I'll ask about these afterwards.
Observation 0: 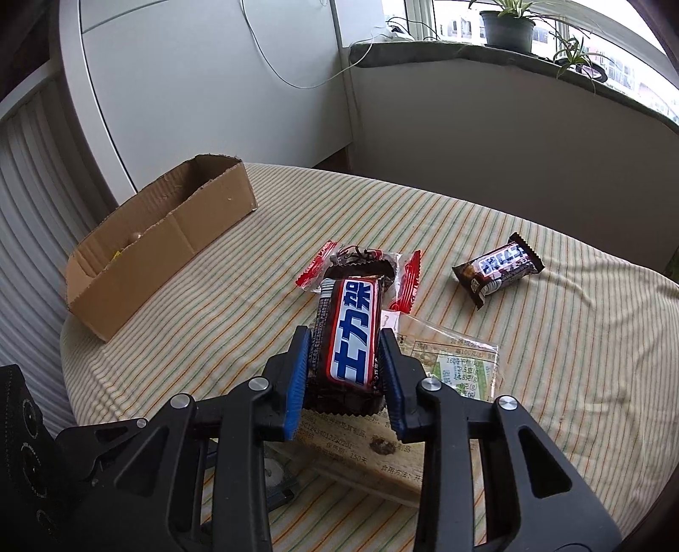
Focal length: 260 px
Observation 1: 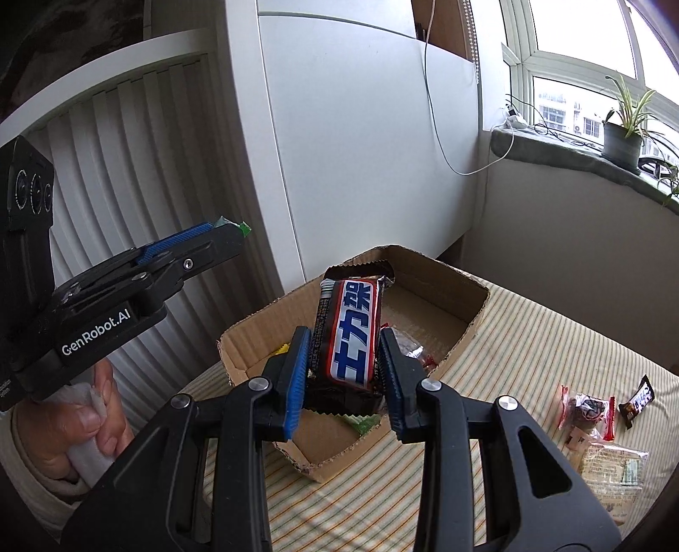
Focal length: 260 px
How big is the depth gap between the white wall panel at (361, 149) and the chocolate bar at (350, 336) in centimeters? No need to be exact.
~25 cm

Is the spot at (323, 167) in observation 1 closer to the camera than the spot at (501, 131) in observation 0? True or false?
true

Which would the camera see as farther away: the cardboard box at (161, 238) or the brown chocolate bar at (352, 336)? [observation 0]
the cardboard box

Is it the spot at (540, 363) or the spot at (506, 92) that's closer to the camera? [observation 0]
the spot at (540, 363)

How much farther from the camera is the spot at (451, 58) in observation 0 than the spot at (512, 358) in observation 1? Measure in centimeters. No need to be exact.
17 cm

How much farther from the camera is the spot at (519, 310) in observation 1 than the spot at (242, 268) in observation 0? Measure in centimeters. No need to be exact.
6 cm

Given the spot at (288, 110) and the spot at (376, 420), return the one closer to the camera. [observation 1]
the spot at (376, 420)

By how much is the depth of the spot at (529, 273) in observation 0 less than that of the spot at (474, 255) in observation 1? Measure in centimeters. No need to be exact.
63 cm

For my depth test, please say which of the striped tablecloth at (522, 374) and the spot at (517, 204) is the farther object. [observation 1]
the spot at (517, 204)

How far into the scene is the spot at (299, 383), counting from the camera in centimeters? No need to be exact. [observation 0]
~8 cm

